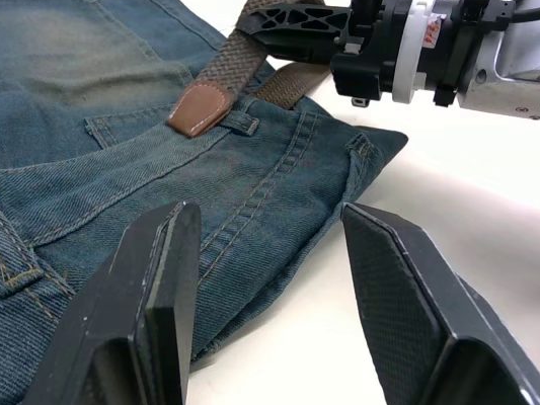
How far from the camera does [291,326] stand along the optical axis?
0.176m

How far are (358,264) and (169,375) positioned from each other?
4.9 cm

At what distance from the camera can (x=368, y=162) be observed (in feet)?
0.770

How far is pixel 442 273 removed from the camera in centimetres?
6.7

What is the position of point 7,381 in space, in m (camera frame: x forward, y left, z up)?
(0.117, 0.081, -0.055)

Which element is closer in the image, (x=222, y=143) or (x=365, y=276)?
(x=365, y=276)

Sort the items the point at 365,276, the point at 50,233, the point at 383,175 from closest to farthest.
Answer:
the point at 365,276 → the point at 50,233 → the point at 383,175

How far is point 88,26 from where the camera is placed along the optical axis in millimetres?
321

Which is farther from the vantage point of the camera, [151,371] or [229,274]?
[229,274]

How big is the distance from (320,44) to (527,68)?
10.9 centimetres

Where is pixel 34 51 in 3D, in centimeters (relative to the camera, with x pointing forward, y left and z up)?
(27.2, 17.0, 11.0)

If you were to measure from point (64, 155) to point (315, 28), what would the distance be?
0.162m

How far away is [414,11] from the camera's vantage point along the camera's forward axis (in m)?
0.201

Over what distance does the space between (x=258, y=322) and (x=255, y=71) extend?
0.165 metres

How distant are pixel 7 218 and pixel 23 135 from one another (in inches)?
2.67

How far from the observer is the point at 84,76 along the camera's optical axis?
0.867 feet

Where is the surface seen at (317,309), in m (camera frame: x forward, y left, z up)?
(0.185, -0.022, -0.049)

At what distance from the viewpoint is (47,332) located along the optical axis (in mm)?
126

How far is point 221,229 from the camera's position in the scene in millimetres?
183

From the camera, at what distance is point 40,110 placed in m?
0.222

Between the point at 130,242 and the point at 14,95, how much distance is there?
0.212 metres

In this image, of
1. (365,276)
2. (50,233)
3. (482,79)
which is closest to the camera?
(365,276)

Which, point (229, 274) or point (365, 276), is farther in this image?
point (229, 274)
